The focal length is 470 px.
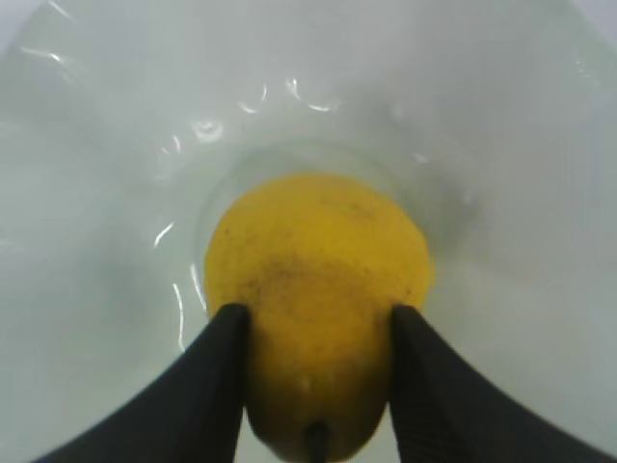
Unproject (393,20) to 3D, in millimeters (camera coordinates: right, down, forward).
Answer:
(32, -74, 180)

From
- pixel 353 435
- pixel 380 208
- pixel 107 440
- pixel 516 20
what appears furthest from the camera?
pixel 516 20

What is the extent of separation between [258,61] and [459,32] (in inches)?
3.00

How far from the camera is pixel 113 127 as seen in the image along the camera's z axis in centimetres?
17.8

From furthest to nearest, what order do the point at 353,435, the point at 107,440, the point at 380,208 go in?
the point at 380,208
the point at 353,435
the point at 107,440

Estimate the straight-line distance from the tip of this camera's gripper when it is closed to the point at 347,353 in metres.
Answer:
0.021

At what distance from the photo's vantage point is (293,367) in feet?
0.324

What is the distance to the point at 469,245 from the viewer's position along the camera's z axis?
18.1 centimetres

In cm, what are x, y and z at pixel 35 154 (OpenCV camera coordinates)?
(-10.3, -2.3, 18.0)

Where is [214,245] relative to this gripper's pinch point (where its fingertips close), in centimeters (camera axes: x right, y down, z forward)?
(-2.9, -2.3, 1.5)

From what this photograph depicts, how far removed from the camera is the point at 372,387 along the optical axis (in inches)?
4.02

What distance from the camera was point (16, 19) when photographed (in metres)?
0.196

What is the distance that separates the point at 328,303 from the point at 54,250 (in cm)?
13.1

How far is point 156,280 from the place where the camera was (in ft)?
0.600

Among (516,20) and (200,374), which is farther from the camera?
(516,20)

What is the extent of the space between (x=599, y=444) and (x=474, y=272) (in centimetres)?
7.6

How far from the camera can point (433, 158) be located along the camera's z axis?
185 mm

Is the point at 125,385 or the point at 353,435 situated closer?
the point at 353,435

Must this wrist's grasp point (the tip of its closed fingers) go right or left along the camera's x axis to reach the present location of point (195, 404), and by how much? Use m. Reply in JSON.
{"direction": "left", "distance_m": 0.021}

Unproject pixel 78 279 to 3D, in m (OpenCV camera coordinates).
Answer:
(-0.090, 0.025, 0.188)

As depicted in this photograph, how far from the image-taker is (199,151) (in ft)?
0.615

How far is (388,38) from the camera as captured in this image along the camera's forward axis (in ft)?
0.595

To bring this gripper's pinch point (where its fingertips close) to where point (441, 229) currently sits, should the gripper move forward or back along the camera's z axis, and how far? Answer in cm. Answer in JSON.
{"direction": "forward", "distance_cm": 6.3}

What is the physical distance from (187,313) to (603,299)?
15.7cm

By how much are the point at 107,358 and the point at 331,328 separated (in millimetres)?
124

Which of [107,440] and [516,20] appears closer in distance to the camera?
[107,440]
